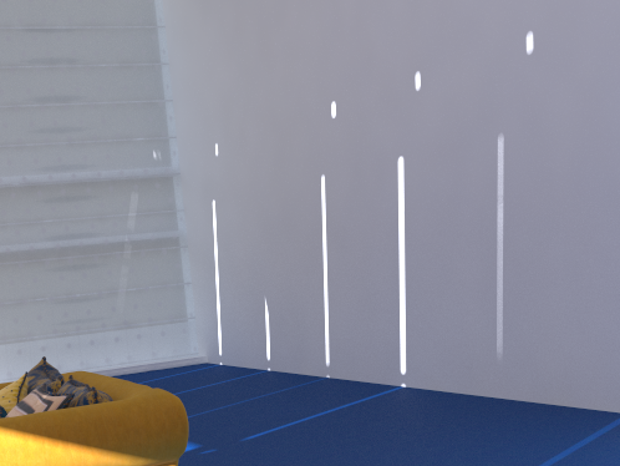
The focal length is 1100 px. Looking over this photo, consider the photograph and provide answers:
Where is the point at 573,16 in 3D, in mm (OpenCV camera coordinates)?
(1870, -1529, 8133)

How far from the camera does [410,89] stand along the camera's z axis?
1005 centimetres

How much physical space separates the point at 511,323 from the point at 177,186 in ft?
23.7

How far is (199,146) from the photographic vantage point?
14.5m

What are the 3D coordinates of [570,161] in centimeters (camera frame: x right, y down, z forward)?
(190, -51, 825)

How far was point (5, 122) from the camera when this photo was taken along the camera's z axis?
14175 mm

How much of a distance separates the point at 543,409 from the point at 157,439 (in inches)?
184

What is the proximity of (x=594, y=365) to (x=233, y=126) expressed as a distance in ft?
21.5

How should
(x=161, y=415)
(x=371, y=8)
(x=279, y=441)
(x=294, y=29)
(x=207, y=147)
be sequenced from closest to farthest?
(x=161, y=415)
(x=279, y=441)
(x=371, y=8)
(x=294, y=29)
(x=207, y=147)

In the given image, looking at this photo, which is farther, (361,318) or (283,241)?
(283,241)

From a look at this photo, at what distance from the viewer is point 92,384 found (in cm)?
536

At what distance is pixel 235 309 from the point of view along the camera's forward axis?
13935 millimetres

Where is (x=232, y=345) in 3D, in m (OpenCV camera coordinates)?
(-1.00, 1.45, 14.14)

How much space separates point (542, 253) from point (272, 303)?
16.3ft

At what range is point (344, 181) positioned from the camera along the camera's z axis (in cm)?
1123

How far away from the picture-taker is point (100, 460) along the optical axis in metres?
4.33

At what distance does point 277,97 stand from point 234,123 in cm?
121

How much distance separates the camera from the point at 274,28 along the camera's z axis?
12340 millimetres

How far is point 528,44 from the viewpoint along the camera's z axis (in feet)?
28.2

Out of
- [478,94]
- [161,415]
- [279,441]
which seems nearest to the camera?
[161,415]

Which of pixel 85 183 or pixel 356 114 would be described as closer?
pixel 356 114

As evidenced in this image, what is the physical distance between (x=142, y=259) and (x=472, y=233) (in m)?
6.63
